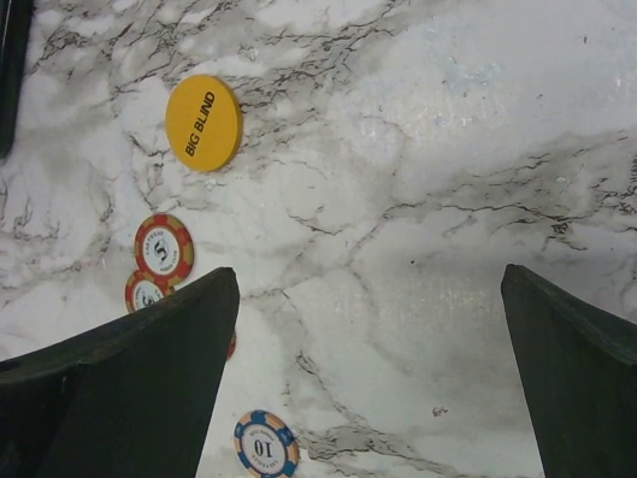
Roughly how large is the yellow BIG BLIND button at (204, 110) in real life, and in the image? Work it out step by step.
Real span ≈ 4.6 cm
Edges: (204, 76), (204, 170)
Span in the image = 170 - 76 = 94 px
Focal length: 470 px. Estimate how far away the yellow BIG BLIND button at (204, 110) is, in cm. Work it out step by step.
Depth = focal length × real span / span in the image = 470 × 4.6 / 94 = 23.0 cm
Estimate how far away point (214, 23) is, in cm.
22.7
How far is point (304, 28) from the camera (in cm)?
20.8
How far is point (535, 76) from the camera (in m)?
0.173
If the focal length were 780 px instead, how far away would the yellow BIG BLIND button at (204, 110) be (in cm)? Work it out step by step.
Depth = focal length × real span / span in the image = 780 × 4.6 / 94 = 38.2 cm
